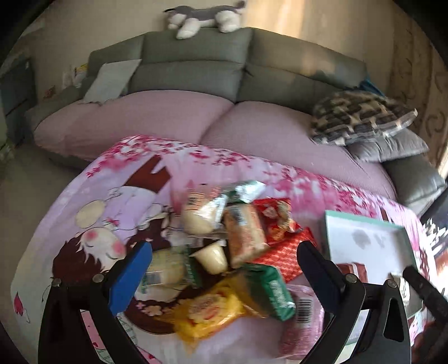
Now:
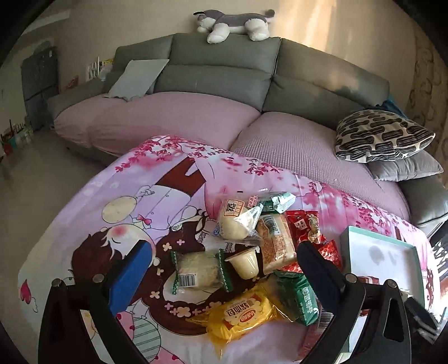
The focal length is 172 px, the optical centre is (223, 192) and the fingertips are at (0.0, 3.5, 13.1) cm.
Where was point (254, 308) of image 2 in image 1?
[219, 304]
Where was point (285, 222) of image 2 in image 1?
[253, 212]
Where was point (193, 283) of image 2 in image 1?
[159, 281]
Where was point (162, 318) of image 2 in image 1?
[135, 318]
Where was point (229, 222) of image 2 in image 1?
[190, 216]
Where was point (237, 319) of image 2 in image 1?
[200, 317]
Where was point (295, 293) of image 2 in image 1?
[263, 287]
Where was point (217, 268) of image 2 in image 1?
[183, 265]
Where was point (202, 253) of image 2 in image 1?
[167, 250]
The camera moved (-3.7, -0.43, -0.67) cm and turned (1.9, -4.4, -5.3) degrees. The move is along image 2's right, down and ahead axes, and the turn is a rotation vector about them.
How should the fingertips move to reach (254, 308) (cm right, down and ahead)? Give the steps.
Same point in image 1: (219, 304)
Lens distortion: too large to triangulate
Depth by eye ≈ 15.2 cm
Right of the camera ≈ 3.3 cm
Down from the camera ≈ 12.3 cm
Offset = (right, down, depth) - fingertips = (3.3, 12.3, 15.2) - (0.0, 3.5, 13.1) = (3.3, 8.8, 2.1) cm
If I closed now, would that point be between the fingertips? no
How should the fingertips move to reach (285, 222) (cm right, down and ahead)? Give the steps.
Same point in image 1: (253, 212)
Lens distortion: too large to triangulate
Depth by eye ≈ 25.8 cm
Right of the camera ≈ 9.8 cm
Down from the camera ≈ 4.7 cm
Offset = (right, down, depth) - fingertips = (9.8, 4.7, 25.8) - (0.0, 3.5, 13.1) = (9.8, 1.2, 12.7) cm
If I closed now, would that point be between the fingertips? no
